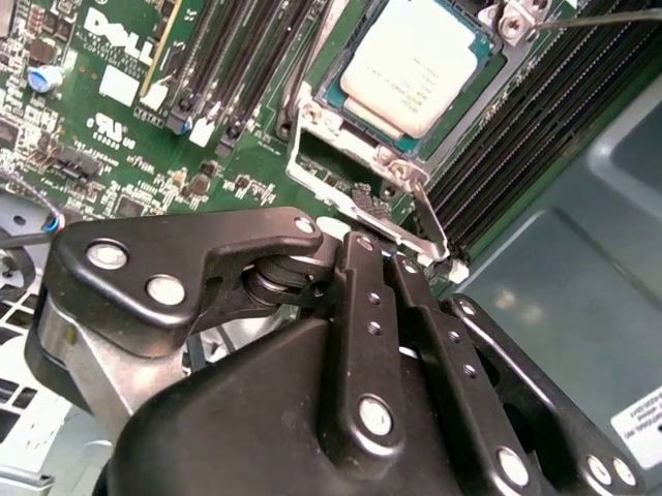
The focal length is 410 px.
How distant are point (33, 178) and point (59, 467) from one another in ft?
0.417

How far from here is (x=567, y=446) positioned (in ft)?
0.273

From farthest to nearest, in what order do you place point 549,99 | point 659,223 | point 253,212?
point 549,99 > point 659,223 > point 253,212

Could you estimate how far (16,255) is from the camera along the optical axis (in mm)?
192

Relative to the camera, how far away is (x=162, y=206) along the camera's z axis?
19.6 cm

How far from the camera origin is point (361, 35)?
155 mm

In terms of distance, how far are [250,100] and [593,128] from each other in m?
0.151

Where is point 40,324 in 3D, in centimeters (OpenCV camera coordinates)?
(-5.3, 1.5, 7.5)

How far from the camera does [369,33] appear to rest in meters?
0.151

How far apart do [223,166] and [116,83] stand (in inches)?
2.11

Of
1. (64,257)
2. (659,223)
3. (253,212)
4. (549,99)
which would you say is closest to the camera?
(64,257)

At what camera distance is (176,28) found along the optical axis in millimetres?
131

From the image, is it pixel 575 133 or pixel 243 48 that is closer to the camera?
pixel 243 48

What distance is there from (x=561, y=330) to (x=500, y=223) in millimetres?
64

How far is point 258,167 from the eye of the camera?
18.7 centimetres

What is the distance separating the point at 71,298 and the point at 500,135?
0.173 metres

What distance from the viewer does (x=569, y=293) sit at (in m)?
0.162

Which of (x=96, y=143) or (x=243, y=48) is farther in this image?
(x=96, y=143)

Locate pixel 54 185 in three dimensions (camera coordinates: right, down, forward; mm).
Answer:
(-128, -28, 189)

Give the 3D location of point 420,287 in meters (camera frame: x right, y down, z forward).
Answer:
(0.026, 0.012, 0.119)

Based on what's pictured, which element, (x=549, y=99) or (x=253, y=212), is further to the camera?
(x=549, y=99)

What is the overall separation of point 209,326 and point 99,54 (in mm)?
129

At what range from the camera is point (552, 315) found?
0.539 feet
